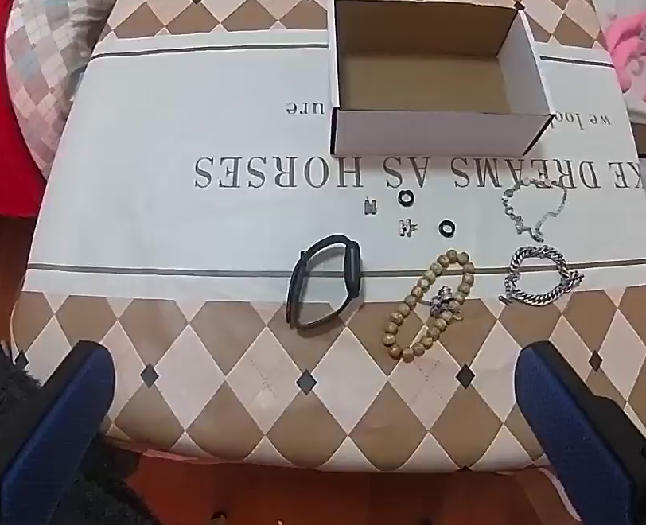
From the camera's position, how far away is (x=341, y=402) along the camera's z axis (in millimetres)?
357

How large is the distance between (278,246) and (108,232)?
14.8 cm

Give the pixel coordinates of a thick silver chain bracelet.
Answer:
(539,275)

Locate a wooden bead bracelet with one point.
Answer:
[428,303]

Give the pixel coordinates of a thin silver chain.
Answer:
(535,208)

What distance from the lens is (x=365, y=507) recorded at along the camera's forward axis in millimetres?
734

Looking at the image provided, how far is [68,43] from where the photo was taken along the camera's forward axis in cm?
45.1

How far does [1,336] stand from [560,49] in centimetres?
103.3

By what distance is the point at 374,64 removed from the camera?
0.438m

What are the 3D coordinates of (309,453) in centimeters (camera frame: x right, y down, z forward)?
(-1.0, 14.4, 34.7)

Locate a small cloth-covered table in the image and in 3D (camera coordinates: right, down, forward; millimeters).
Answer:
[229,379], at (-70, 90, 360)

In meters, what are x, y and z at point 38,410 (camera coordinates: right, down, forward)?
(-0.053, 0.030, 0.078)

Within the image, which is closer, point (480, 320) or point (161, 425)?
point (161, 425)

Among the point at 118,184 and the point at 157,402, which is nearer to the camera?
the point at 157,402

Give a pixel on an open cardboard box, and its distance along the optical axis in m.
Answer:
(440,132), 0.377 m

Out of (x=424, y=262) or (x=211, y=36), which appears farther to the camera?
(x=211, y=36)

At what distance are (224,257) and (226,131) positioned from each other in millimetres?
117

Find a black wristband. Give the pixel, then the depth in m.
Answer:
(326, 281), 0.383 m

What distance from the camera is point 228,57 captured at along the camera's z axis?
441 millimetres

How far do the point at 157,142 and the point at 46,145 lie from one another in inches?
7.87

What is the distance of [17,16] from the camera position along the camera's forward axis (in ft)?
1.354

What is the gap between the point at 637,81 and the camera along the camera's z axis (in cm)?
75.1

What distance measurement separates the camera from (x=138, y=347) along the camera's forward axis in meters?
0.364
